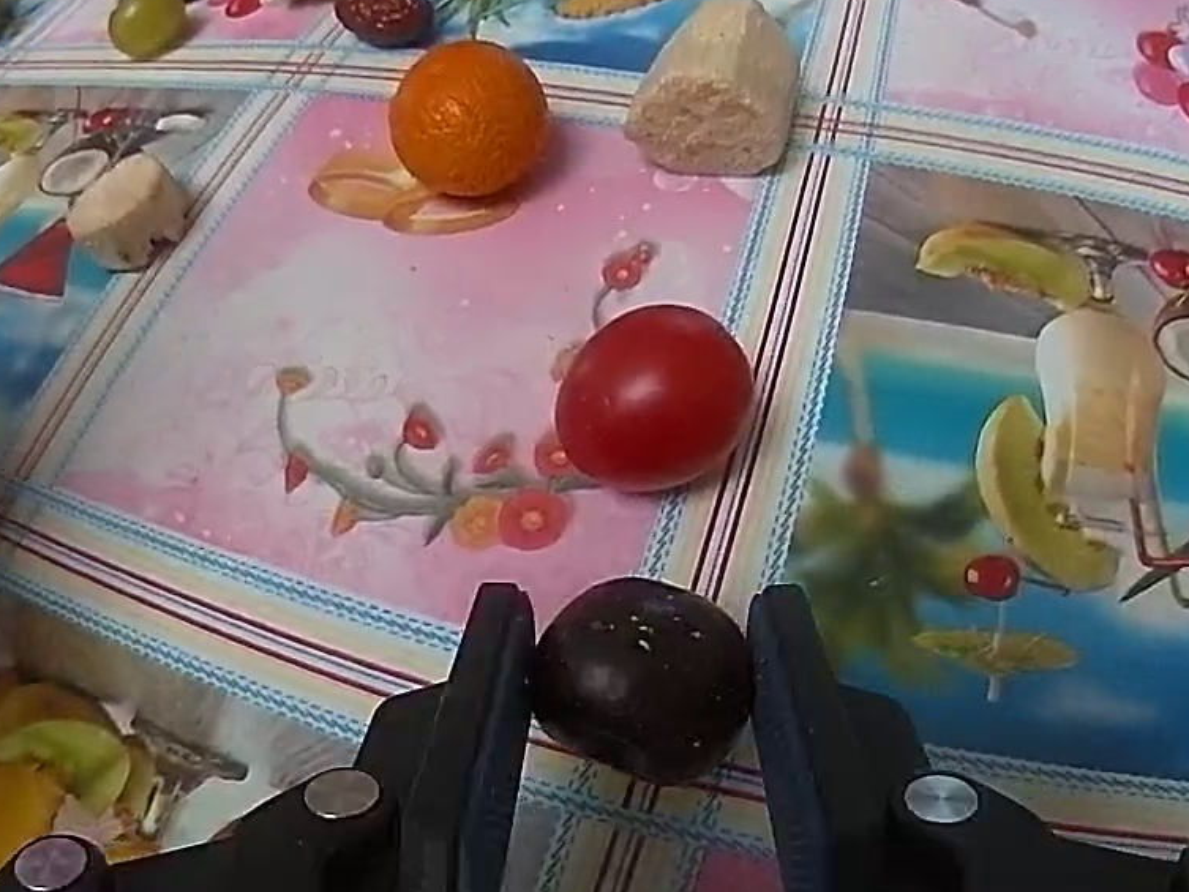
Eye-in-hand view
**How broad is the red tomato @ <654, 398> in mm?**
roughly 32 mm

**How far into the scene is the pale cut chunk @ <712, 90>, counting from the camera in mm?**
roughly 191 mm

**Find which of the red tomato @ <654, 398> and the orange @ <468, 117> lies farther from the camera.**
the orange

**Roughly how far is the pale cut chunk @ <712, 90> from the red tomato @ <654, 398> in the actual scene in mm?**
roughly 75 mm

